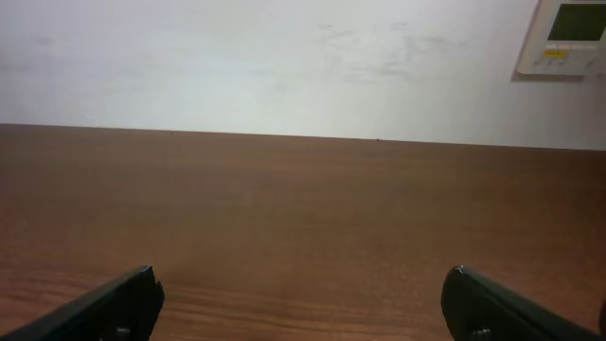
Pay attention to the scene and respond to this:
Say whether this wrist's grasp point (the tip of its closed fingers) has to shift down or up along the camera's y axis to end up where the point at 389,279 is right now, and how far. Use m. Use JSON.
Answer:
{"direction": "down", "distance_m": 0.077}

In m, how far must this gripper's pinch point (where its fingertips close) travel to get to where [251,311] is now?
0.209

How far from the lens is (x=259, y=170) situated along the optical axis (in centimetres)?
50.2

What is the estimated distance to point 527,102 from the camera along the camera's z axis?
55.9 cm

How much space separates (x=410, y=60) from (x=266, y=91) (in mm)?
269

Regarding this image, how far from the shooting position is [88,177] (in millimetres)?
470

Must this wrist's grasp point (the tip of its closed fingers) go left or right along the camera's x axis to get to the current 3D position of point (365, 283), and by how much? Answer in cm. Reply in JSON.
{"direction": "right", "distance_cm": 6.5}

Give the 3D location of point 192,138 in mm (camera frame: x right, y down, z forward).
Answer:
(-211, -60, 603)

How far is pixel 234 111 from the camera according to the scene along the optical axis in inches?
24.24

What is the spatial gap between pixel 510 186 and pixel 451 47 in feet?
0.825

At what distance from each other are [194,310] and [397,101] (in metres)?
0.485

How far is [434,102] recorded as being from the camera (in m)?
0.575

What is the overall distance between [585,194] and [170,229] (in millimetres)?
591

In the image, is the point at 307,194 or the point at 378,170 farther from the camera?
the point at 378,170

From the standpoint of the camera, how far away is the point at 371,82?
56.8cm

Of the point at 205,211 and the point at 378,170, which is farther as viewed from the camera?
the point at 378,170

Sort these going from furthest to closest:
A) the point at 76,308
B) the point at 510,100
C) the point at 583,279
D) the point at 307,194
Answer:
the point at 510,100 → the point at 307,194 → the point at 583,279 → the point at 76,308

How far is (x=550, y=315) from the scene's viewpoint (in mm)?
62

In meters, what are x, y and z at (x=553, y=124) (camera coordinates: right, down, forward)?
(0.478, -0.085, 0.574)

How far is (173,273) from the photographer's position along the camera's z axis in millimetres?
313

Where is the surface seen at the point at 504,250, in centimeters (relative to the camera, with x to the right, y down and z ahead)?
(23.4, 9.3, 35.0)

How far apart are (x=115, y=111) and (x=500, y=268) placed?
0.712 metres

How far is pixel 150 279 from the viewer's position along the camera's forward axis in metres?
0.092

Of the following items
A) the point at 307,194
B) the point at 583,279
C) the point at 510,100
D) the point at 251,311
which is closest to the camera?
the point at 251,311

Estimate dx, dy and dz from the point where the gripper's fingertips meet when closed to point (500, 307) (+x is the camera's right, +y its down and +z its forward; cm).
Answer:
(4.6, -0.3, -2.6)

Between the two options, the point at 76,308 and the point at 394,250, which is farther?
the point at 394,250

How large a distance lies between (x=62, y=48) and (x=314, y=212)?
0.587 m
